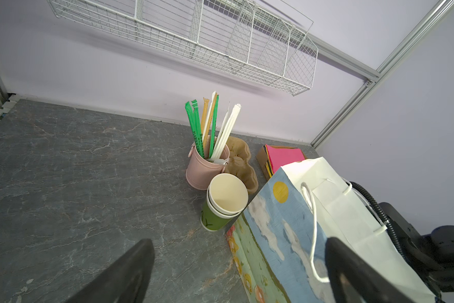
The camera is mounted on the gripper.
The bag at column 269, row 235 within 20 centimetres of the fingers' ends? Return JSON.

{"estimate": false}

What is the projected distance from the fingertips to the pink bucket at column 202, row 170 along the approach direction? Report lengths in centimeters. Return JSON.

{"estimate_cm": 31.2}

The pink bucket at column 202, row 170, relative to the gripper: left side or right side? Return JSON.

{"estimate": "left"}

